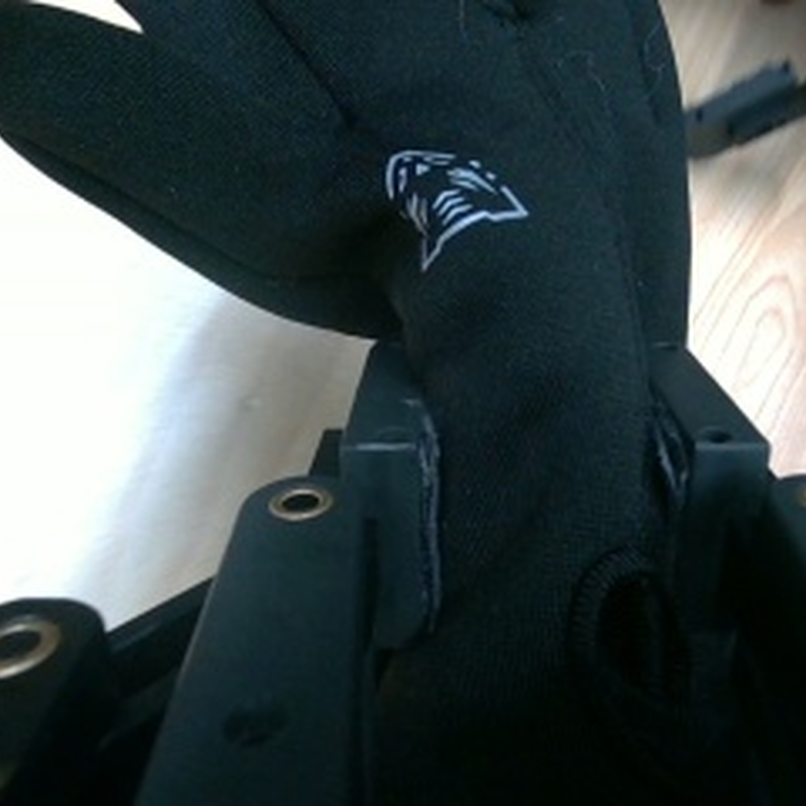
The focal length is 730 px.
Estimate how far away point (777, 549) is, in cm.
7.3
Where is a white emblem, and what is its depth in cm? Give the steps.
Pixel: (451, 193)
Edges: (403, 216), (486, 172)
Span in pixels = sqrt((486 - 403)^2 + (216 - 172)^2) = 94 px
Real span ≈ 1.3 cm
Depth = focal length * real span / span in pixels = 730 * 1.3 / 94 = 10.1 cm
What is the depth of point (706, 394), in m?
0.094
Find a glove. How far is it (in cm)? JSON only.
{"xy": [401, 159], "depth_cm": 10.4}
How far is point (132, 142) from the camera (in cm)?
10.6
